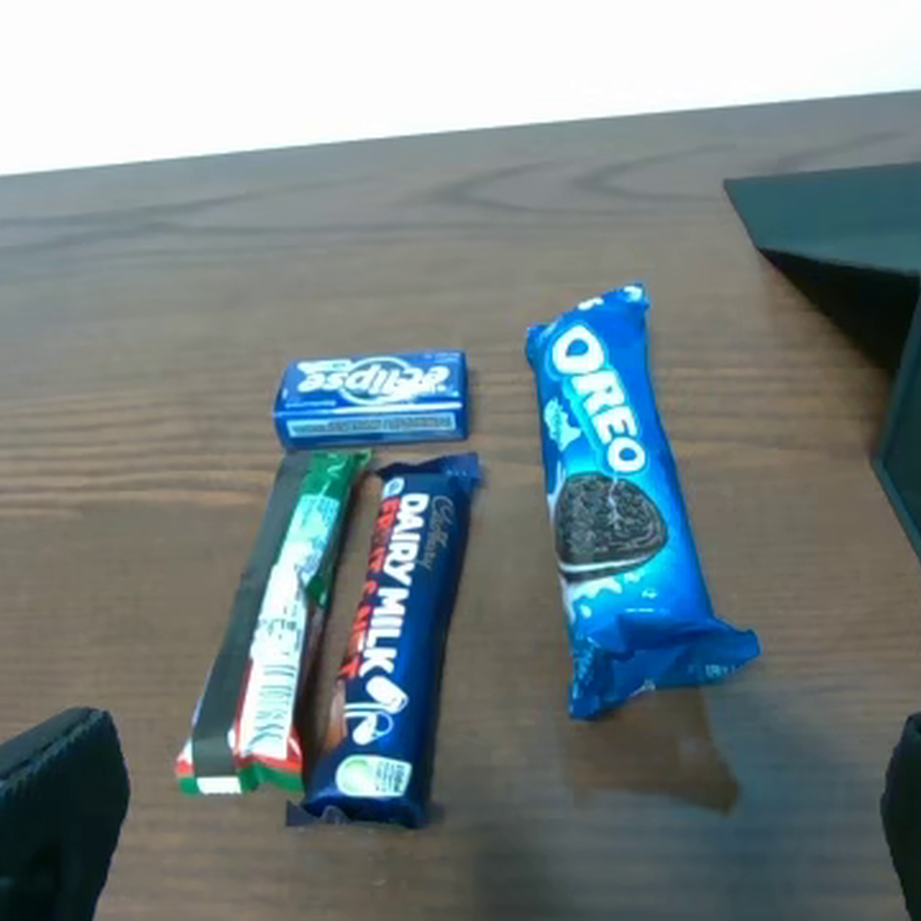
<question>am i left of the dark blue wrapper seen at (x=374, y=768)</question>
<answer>nope</answer>
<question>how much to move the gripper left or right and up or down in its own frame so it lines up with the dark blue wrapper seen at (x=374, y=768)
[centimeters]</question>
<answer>left by 3; down by 10</answer>
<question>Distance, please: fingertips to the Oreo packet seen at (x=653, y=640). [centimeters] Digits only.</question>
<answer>14</answer>
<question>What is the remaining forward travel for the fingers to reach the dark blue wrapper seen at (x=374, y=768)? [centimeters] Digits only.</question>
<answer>10</answer>
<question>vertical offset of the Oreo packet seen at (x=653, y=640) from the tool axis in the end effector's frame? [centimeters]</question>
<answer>down by 7</answer>
